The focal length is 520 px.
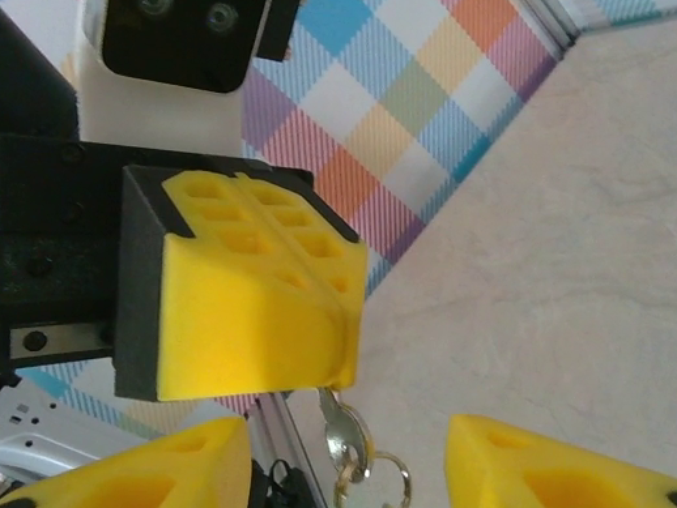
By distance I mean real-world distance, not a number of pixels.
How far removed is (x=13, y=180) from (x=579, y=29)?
890 mm

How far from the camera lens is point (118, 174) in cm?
13.6

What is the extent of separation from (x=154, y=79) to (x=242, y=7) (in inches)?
1.24

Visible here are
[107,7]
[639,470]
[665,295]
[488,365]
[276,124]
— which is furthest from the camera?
[276,124]

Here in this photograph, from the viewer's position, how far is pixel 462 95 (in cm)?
81.0

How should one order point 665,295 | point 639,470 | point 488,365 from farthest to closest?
point 488,365 → point 665,295 → point 639,470

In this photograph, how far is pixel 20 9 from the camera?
0.604 m

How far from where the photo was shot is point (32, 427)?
0.428 meters

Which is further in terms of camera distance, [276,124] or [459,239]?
[276,124]

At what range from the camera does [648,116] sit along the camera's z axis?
0.551 m

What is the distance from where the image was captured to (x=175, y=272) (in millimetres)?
96

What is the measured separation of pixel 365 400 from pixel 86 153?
21.26 inches

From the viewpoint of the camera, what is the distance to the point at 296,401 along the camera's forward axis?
2.438 feet

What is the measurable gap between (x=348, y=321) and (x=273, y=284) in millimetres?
16

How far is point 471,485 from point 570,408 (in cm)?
38.8

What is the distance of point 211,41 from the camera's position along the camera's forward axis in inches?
5.60

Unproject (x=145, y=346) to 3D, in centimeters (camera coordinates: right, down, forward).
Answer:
(-4.0, 1.9, 10.7)

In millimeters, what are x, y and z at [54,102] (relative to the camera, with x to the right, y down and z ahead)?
(-107, -57, 191)

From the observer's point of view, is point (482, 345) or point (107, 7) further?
point (482, 345)

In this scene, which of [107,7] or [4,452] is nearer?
[107,7]

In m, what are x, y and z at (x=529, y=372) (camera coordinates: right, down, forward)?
(0.174, 0.108, 0.467)

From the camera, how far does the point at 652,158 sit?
1.677 feet

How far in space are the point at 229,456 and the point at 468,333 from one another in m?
0.507
